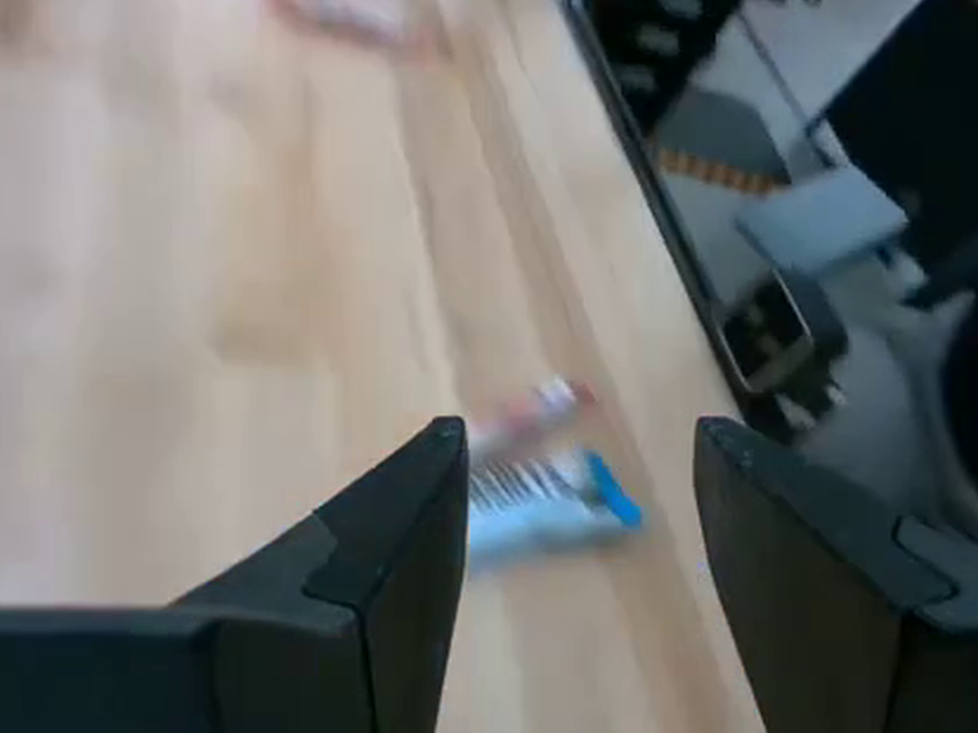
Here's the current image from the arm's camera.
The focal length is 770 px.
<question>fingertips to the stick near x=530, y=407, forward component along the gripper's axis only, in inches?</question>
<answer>6.7 in</answer>
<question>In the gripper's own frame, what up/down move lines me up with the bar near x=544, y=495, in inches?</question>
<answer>down 3.8 in</answer>
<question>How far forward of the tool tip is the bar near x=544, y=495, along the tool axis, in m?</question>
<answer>0.135 m</answer>
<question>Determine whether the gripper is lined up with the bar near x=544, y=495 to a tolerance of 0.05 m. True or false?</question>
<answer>false</answer>
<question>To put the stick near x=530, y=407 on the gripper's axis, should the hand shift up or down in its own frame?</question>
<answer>down</answer>
